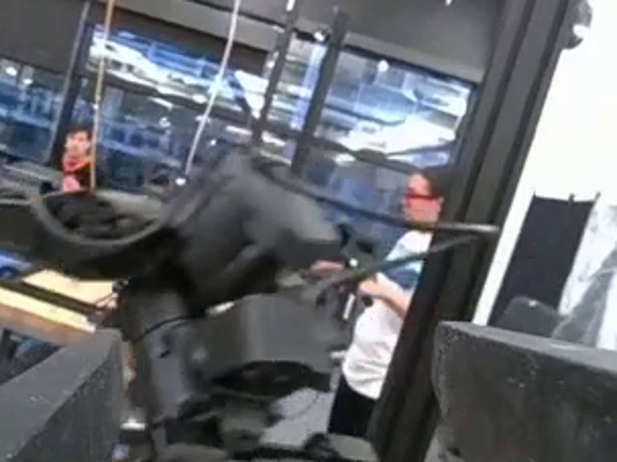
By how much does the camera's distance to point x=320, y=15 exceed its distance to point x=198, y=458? 3.85 m.
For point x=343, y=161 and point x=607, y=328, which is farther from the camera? Point x=343, y=161.
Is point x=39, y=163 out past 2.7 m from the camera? Yes.
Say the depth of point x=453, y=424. 0.10 m.
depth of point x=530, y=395 0.08 m.
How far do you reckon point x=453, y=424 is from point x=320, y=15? 4.27 m.
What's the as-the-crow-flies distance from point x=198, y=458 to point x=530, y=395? 0.25 m.
